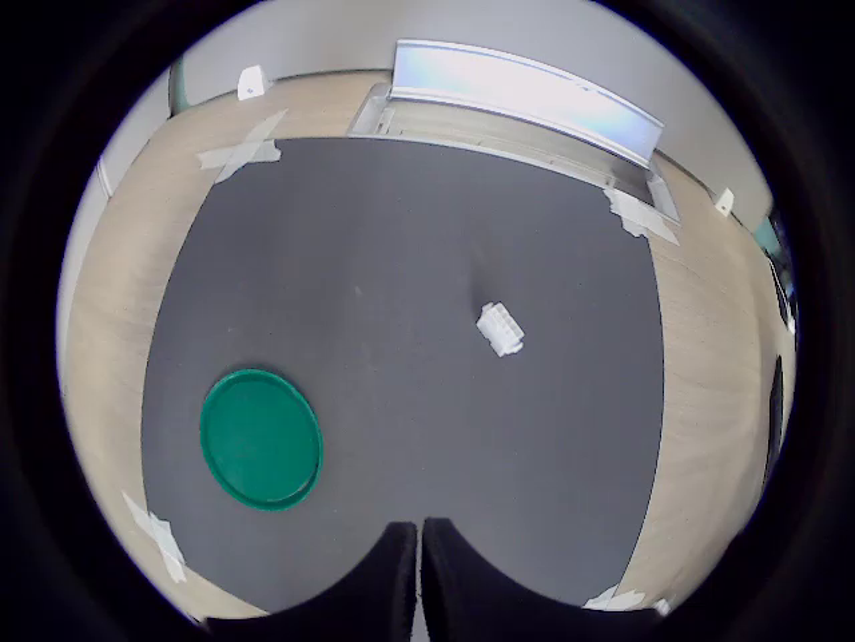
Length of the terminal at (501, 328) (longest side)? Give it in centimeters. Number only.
3.2

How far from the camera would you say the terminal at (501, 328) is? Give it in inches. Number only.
8.0

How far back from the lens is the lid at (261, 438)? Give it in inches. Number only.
7.5

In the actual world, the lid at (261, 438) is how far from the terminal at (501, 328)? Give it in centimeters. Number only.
15.1

